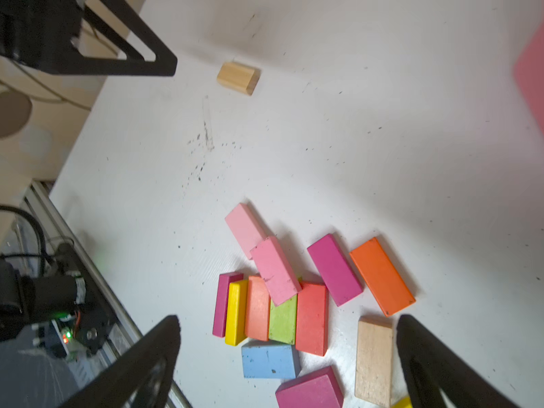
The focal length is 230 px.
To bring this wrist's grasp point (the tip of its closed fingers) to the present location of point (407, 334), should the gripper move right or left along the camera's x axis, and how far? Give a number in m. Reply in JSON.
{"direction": "right", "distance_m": 0.049}

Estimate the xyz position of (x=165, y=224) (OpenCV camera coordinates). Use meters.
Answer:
(-0.156, 0.028, 0.348)

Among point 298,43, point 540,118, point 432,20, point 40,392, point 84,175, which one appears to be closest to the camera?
point 540,118

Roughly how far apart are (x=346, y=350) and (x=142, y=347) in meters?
0.20

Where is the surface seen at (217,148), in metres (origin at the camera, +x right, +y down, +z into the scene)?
(-0.076, -0.073, 0.328)

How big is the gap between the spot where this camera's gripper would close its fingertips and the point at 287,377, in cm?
17.1

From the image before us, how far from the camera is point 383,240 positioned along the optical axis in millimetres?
220

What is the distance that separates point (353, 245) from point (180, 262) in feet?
0.77

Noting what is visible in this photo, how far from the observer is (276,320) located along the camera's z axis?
240 millimetres

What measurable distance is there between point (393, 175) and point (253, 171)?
16.4 cm

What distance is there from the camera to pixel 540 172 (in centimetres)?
17.6

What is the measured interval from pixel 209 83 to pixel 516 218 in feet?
1.30

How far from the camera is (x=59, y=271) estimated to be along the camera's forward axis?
0.43 meters

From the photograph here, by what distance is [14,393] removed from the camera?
0.39 m

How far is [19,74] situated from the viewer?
0.46 m

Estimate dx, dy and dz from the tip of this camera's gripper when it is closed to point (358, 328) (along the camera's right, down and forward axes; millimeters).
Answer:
(73, 57, 111)

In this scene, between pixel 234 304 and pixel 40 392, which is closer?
pixel 234 304

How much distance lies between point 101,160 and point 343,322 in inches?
19.12

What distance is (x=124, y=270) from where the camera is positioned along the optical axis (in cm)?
37.0

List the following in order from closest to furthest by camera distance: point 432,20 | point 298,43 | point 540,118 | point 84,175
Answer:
1. point 540,118
2. point 432,20
3. point 298,43
4. point 84,175

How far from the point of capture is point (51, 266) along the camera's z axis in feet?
1.44

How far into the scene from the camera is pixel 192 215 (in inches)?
12.95

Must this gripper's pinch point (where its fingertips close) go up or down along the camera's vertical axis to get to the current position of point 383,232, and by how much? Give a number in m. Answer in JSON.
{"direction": "up", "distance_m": 0.023}

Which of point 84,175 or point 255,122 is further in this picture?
point 84,175

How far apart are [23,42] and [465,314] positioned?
0.37m

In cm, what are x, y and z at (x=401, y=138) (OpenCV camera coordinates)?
(13.3, -6.3, 22.7)

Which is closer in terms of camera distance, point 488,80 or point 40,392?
point 488,80
